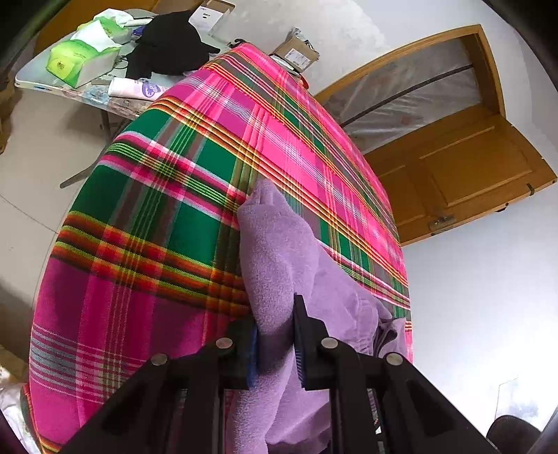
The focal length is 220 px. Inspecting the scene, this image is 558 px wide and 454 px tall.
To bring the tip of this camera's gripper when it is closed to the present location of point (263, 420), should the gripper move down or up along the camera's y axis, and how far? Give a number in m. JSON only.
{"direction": "down", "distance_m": 0.059}

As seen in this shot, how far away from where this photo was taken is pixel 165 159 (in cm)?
13.9

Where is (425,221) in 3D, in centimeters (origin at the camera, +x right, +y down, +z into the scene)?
(91.0, -14.3, 107.9)

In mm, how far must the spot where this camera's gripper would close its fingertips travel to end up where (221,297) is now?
40

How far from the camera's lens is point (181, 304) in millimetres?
121

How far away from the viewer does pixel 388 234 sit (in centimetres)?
56.8

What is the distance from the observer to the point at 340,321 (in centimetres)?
19.2

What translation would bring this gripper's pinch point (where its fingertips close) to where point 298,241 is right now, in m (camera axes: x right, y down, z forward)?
(0.016, -0.037, 0.021)

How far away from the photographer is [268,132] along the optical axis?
0.257 meters

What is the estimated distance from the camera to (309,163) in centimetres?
31.3

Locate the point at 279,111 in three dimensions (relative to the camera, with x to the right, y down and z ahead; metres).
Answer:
(0.004, -0.215, 0.301)

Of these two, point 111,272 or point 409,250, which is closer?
point 111,272

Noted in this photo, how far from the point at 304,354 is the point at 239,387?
0.092ft

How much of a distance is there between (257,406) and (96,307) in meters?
0.101

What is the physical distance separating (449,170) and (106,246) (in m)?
1.678

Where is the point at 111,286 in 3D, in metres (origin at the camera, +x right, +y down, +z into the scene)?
(-0.092, 0.023, 0.092)

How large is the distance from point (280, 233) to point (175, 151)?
0.107 m

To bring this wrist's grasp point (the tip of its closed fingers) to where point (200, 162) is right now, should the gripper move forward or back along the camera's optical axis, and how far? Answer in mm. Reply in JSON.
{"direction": "forward", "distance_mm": 33}

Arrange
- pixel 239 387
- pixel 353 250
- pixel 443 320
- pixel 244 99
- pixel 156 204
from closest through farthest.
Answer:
1. pixel 239 387
2. pixel 156 204
3. pixel 244 99
4. pixel 353 250
5. pixel 443 320

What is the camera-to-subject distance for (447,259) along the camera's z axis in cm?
108.4

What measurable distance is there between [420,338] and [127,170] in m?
1.493

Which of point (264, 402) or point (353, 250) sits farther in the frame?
point (353, 250)

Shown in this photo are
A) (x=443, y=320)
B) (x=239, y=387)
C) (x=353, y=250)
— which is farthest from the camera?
(x=443, y=320)

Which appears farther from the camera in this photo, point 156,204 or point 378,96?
point 378,96

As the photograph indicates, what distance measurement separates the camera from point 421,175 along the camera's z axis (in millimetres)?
1226

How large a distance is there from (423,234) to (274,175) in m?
1.198

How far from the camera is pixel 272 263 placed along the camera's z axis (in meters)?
0.124
